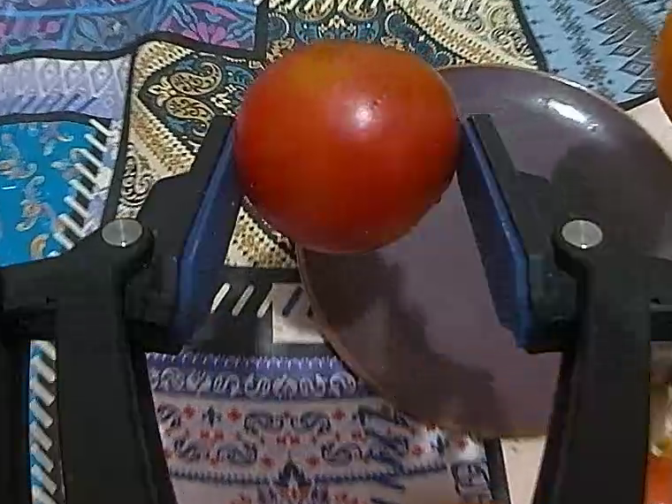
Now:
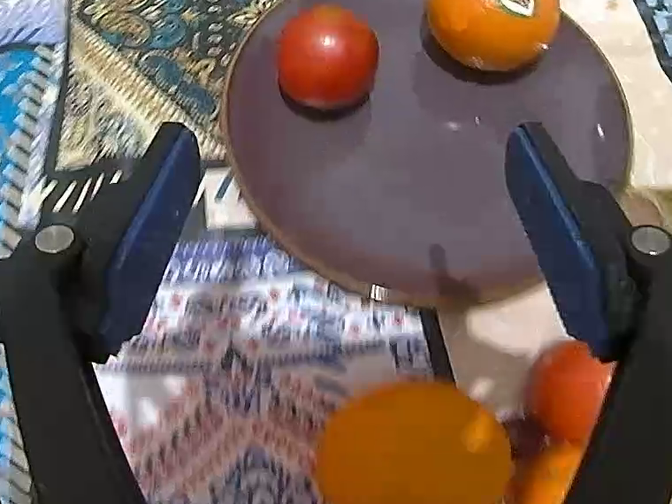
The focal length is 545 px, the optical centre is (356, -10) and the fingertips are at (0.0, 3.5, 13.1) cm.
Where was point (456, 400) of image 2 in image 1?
out of view
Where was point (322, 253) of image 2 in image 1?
[387, 366]
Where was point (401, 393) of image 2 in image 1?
out of view
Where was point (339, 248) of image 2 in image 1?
[406, 362]
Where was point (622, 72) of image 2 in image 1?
out of view
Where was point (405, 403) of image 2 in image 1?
out of view
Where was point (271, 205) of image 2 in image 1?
[338, 316]
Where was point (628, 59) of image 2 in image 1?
out of view
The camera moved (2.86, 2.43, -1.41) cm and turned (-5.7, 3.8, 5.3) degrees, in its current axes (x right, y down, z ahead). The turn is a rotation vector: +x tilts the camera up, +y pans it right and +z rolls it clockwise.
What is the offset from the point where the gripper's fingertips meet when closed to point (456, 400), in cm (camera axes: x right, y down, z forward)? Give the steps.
Same point in image 1: out of view, so can't triangulate
Depth by eye ~ 13.7 cm
Right of the camera ~ 3.2 cm
Down from the camera ~ 13.2 cm
Offset = (right, down, depth) - fingertips = (3.2, 13.2, 13.7) - (0.0, 3.5, 13.1) = (3.2, 9.7, 0.6) cm
Between the fingers? no
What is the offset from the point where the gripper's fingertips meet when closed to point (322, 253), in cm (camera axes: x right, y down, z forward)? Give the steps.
Same point in image 1: (387, 366)
Lens distortion: too large to triangulate
Depth by eye ~ 19.0 cm
Right of the camera ~ -1.3 cm
Down from the camera ~ 10.0 cm
Offset = (right, down, depth) - fingertips = (-1.3, 10.0, 19.0) - (0.0, 3.5, 13.1) = (-1.3, 6.5, 5.9) cm
Between the fingers? no
